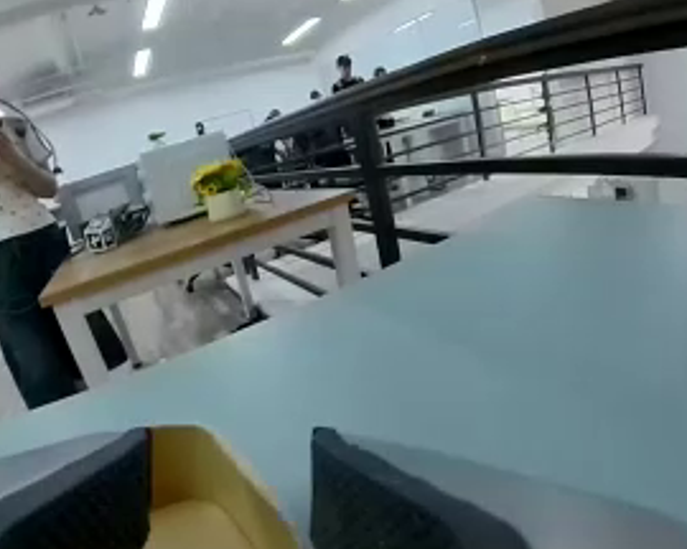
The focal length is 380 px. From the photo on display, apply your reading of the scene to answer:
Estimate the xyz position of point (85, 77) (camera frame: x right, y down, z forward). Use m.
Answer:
(-3.066, -2.459, 3.632)

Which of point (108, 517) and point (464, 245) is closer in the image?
point (108, 517)

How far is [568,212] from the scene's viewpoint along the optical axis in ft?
1.615

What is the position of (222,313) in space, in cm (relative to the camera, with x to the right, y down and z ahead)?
(-74.3, 25.7, 231.8)

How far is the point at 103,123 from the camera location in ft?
13.056

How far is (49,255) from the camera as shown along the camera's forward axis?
41.16 inches

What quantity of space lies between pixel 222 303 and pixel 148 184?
1.488 m

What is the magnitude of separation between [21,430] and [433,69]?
34.56 inches

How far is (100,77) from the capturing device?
12.263ft

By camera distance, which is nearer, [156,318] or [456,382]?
[456,382]

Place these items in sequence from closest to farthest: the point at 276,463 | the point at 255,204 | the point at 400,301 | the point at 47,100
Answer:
the point at 276,463 → the point at 400,301 → the point at 255,204 → the point at 47,100

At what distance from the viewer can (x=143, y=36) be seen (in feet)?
11.827

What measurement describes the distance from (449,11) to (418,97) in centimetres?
499.1

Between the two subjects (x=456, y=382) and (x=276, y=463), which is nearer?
(x=276, y=463)

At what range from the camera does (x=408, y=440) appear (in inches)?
8.37

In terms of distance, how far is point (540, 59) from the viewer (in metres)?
0.575

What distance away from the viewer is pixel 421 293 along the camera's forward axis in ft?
1.235

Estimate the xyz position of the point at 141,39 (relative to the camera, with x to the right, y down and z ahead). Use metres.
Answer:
(-2.261, -2.819, 3.611)

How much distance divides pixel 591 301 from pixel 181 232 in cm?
89.7

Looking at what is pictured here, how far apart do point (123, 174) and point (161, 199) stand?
1.239 feet

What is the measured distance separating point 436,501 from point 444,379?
198 mm

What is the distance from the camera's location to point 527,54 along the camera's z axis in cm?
57.8

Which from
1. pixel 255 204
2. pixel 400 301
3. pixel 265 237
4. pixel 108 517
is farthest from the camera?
pixel 255 204
